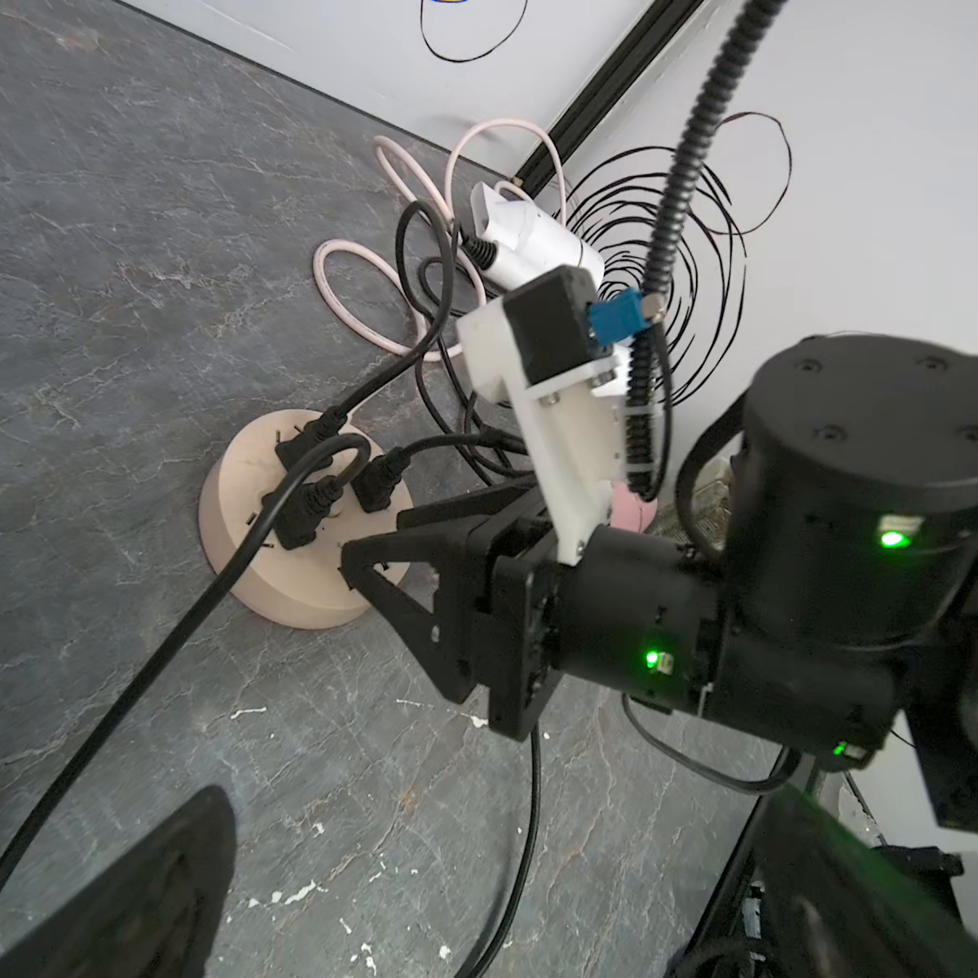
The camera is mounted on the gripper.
The Euclidean distance from the gripper fingertips to the plug near (x=308, y=507) is 0.199 metres.
